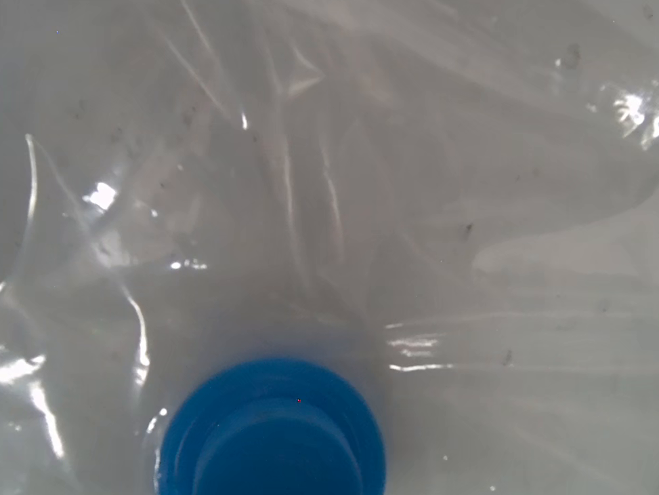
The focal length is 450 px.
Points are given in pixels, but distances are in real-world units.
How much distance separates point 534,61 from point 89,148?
10.7cm

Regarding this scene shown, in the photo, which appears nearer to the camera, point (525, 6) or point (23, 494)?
point (23, 494)

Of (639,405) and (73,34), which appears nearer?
(73,34)

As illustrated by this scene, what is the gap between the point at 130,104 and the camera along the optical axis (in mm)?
101

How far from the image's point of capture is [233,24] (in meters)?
0.105

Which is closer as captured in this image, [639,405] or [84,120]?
[84,120]

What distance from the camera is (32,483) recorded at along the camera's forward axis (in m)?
0.097

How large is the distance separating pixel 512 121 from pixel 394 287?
48 millimetres

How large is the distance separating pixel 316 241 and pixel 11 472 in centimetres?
8.6

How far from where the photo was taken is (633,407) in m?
0.127

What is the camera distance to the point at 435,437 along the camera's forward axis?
11.6 centimetres

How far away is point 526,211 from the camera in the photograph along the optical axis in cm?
12.0

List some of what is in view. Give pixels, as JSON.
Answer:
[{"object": "round blue plastic valve", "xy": [271, 474]}]

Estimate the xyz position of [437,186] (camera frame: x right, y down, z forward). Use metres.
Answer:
(0.026, -0.013, 0.115)

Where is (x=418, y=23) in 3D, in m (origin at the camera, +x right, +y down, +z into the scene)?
(0.020, -0.048, 0.114)

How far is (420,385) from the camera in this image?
0.115 meters

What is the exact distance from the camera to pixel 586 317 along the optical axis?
0.123 metres
